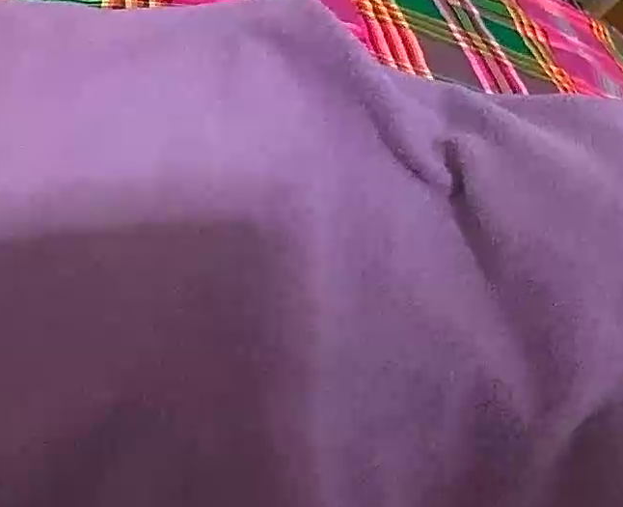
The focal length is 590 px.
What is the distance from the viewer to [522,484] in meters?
0.132

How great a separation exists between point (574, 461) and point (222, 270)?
0.101m

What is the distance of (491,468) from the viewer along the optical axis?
134 millimetres

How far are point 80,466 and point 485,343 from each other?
0.335 ft

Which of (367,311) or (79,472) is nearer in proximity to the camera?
(79,472)

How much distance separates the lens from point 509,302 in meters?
0.151

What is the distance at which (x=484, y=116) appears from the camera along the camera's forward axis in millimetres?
178

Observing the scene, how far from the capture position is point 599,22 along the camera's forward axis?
536 millimetres

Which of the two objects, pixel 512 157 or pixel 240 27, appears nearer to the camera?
pixel 512 157

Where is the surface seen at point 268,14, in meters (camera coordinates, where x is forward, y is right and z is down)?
(0.205, -0.019, -0.087)

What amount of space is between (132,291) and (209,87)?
76mm

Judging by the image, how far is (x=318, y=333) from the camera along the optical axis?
0.472 ft

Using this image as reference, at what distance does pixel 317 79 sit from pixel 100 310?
0.335ft

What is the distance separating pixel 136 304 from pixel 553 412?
0.347ft

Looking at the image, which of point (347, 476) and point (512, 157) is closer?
point (347, 476)

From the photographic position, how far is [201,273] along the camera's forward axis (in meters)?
0.145

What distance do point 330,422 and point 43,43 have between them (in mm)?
153

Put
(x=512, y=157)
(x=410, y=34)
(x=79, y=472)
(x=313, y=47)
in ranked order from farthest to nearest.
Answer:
(x=410, y=34)
(x=313, y=47)
(x=512, y=157)
(x=79, y=472)

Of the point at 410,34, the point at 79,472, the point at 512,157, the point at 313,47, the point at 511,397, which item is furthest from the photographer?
the point at 410,34

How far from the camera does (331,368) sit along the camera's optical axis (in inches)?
5.52

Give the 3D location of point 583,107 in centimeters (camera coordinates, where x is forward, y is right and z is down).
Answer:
(17.8, 8.4, -5.2)

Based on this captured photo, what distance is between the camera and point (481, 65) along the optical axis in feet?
1.071

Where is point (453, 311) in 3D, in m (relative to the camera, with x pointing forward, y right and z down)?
(0.152, 0.037, 0.015)
